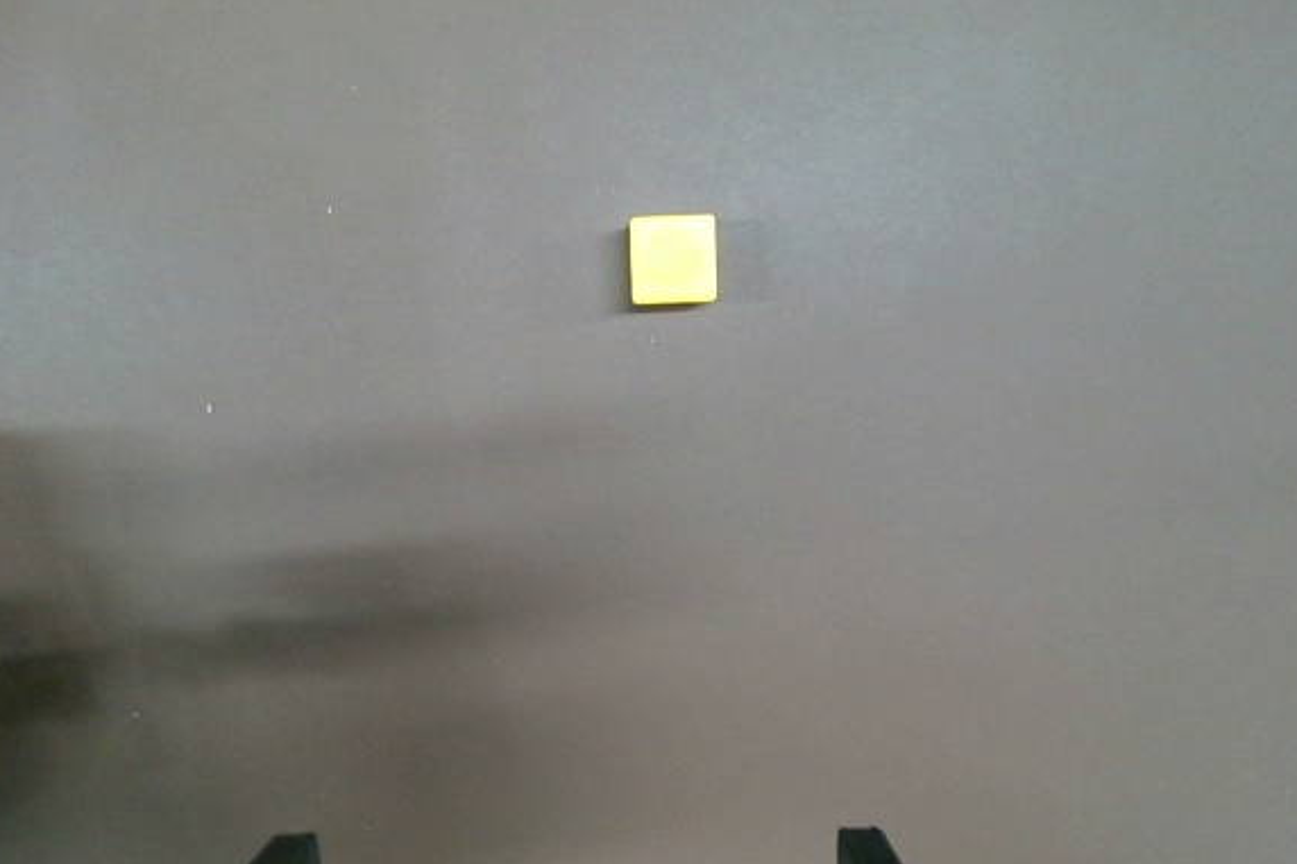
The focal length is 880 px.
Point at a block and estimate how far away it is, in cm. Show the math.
Pixel: (672, 259)
Edge pixels: (672, 214), (672, 307)
Size in pixels = 307 - 214 = 93 px
Physical size ≈ 5.4 cm
Depth = focal length × physical size / size in pixels = 880 × 5.4 / 93 = 51.1 cm
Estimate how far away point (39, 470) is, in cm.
59.6
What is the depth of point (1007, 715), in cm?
63.9
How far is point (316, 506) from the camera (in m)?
0.602
